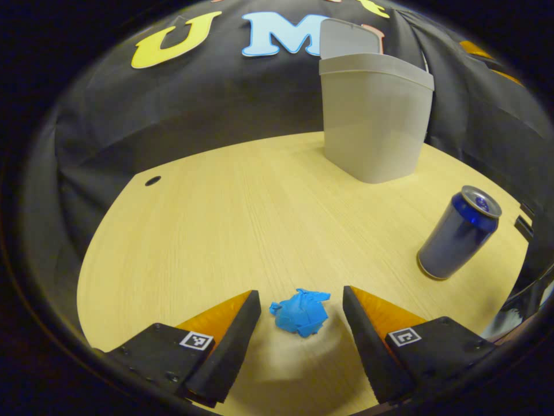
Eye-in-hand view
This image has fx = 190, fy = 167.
Operator: So how far away from us is point (x=371, y=300) in this picture? Answer in cm.
Robot: 10.3 cm
Operator: From this vantage point, how far off is the pale wooden desktop at (x=206, y=231)? Answer in cm.
Robot: 27.4 cm
Operator: How far does the camera sit from point (x=274, y=130)? Answer in cm.
Robot: 67.7 cm
Operator: If you measured straight from point (x=397, y=131) to the pale wooden desktop at (x=206, y=231) with a ruler, what would you get? Answer in cm.
Robot: 38.2 cm
Operator: Point (x=257, y=330) and point (x=397, y=131): which one is nearer to the camera?
Robot: point (x=257, y=330)
Operator: distance camera point (x=259, y=337)
Answer in cm.
Robot: 13.4 cm
Operator: Need depth of point (x=270, y=116) from the camera. Answer in cm.
Robot: 63.4 cm
